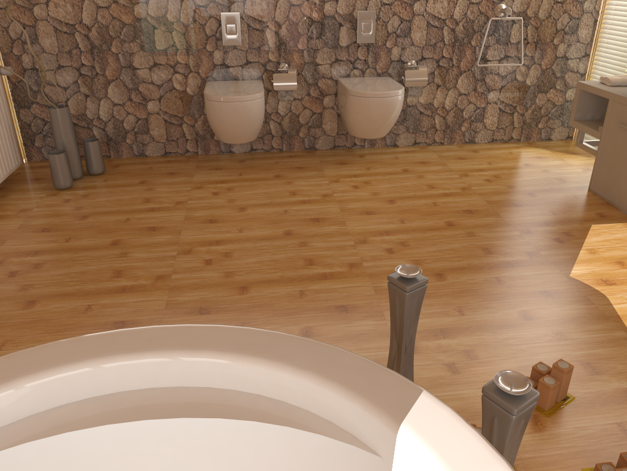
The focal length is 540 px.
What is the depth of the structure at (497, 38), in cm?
364.9
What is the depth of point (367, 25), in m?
3.571
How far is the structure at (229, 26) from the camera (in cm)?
348.1
